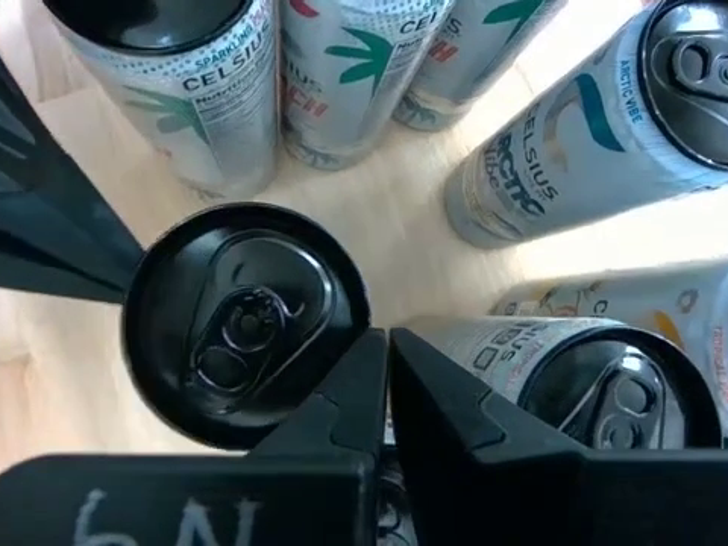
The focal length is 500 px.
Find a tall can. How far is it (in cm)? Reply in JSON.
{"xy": [686, 108], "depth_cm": 12.7}
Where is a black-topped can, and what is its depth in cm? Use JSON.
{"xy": [247, 310], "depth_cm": 11.0}
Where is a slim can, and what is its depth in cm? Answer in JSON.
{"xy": [590, 372], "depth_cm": 11.9}
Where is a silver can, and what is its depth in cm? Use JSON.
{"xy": [487, 32], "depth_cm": 17.6}
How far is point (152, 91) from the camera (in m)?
0.125
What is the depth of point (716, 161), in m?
0.127
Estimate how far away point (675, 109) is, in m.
0.127
